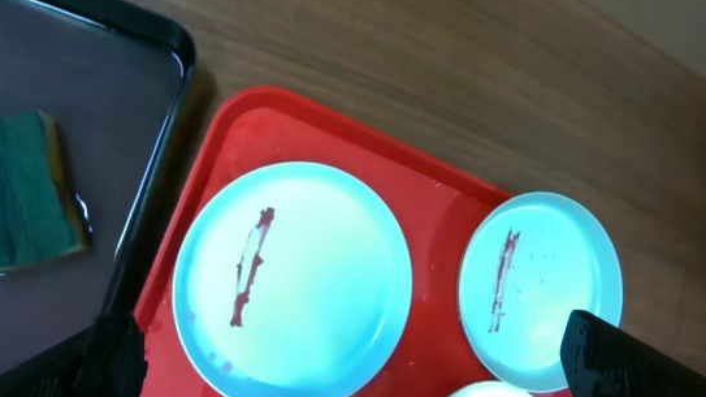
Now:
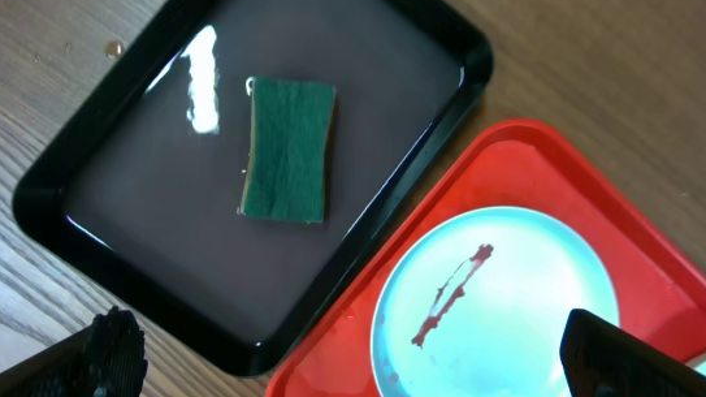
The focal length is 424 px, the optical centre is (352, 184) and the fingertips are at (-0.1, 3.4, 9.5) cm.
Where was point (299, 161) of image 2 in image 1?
[28, 194]
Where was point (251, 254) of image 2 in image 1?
[14, 311]
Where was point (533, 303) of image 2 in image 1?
[331, 244]
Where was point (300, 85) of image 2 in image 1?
out of view
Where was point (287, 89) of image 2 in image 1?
out of view
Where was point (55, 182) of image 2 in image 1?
out of view
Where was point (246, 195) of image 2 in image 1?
out of view
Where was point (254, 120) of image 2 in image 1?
out of view
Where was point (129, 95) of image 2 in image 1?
out of view
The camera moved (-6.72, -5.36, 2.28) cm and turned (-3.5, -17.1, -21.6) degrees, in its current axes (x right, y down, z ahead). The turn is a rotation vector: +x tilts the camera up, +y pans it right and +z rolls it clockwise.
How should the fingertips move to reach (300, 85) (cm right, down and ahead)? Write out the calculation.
In image 1: out of view, so can't triangulate
Depth ~ 27.3 cm
Right of the camera = (x - centre x) * depth / focal length = (300 - 352) * 27.3 / 424 = -3.3 cm
Down from the camera = (y - centre y) * depth / focal length = (85 - 184) * 27.3 / 424 = -6.4 cm
Offset = (right, down, depth) - fingertips = (-3.3, -6.4, 27.3) - (-0.1, 3.4, 9.5) = (-3.2, -9.8, 17.8) cm
Between the fingers? no
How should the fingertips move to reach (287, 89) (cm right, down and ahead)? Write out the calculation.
In image 1: out of view, so can't triangulate
Depth ~ 27.2 cm
Right of the camera = (x - centre x) * depth / focal length = (287 - 352) * 27.2 / 424 = -4.2 cm
Down from the camera = (y - centre y) * depth / focal length = (89 - 184) * 27.2 / 424 = -6.1 cm
Offset = (right, down, depth) - fingertips = (-4.2, -6.1, 27.2) - (-0.1, 3.4, 9.5) = (-4.1, -9.5, 17.7) cm
Between the fingers? no
